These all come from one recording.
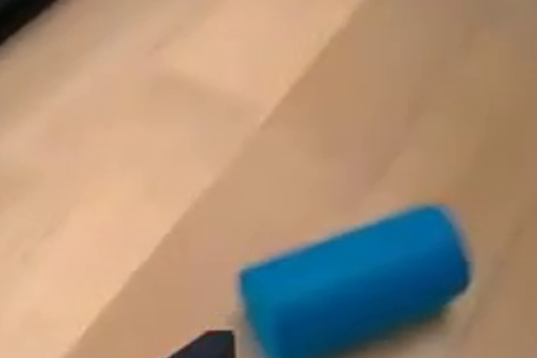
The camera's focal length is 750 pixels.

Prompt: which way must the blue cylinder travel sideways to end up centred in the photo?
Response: left

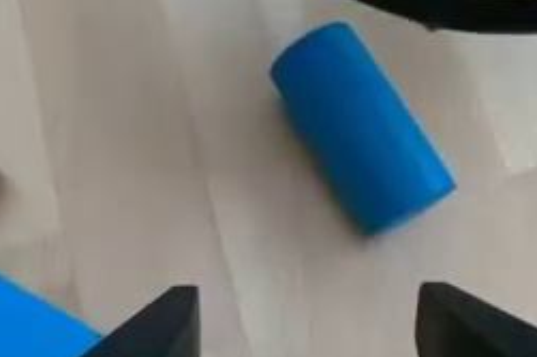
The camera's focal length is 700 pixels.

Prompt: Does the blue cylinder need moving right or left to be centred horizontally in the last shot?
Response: left

